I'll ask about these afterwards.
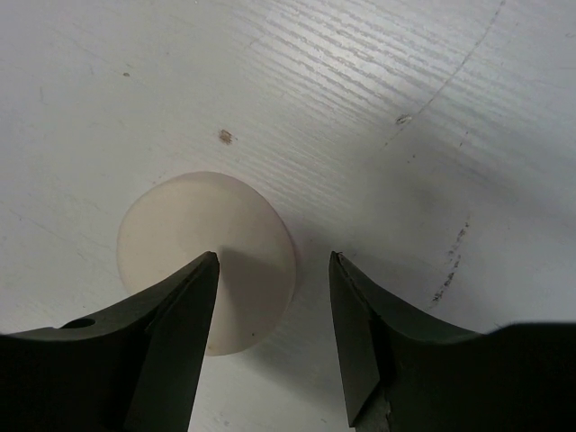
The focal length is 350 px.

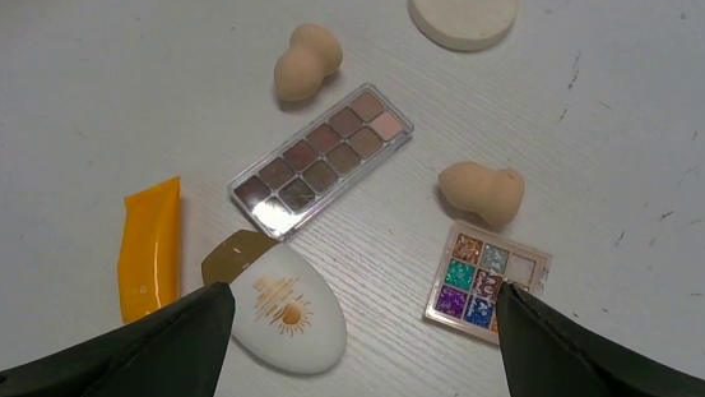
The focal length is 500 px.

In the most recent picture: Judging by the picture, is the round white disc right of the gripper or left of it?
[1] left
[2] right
[2]
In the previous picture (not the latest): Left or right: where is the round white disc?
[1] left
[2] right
[1]
